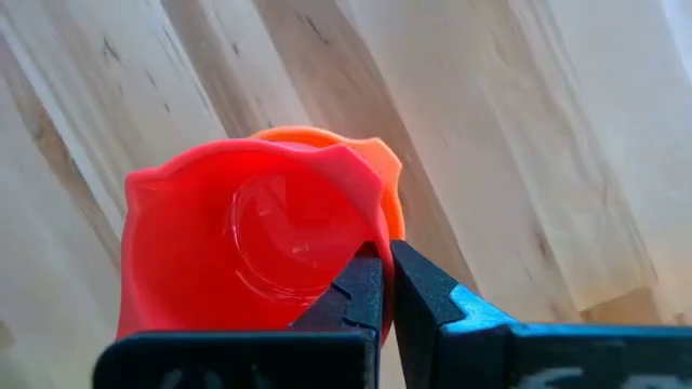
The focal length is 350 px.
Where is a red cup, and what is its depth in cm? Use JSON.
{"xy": [255, 215], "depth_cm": 13.3}
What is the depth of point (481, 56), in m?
0.176
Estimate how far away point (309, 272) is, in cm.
13.3
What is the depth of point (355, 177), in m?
0.090
